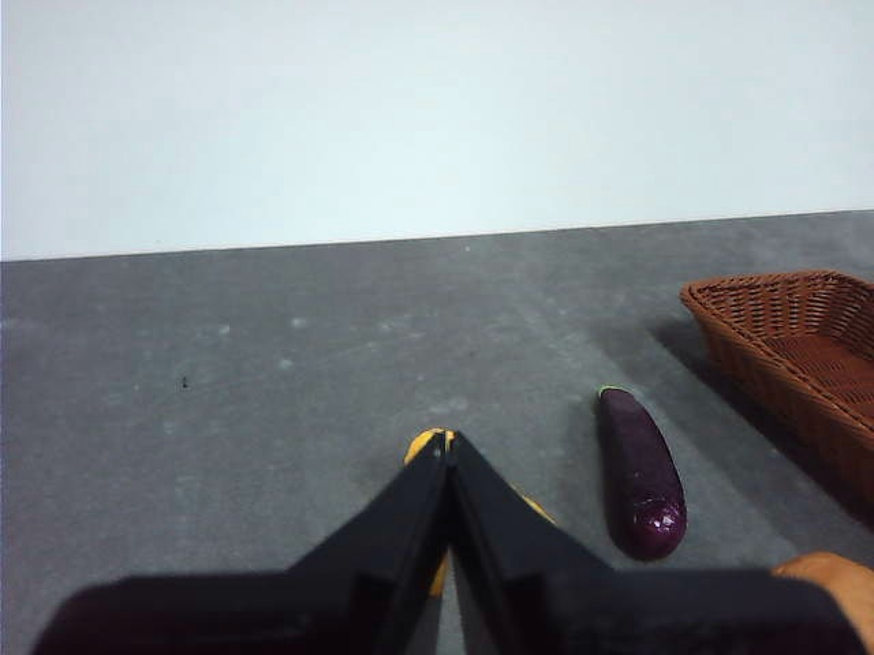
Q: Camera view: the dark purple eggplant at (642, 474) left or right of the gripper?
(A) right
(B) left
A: (A) right
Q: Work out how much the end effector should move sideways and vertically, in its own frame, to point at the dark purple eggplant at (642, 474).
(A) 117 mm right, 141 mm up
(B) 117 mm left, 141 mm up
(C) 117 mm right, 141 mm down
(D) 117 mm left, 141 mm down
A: (C) 117 mm right, 141 mm down
